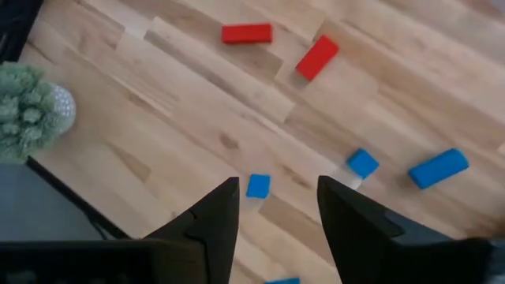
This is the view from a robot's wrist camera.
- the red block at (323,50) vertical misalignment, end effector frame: 0.050m up
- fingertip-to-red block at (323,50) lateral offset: 0.082m right
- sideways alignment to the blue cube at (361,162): 0.134m right
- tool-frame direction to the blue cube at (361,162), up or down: down
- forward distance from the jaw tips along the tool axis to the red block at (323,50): 0.285m
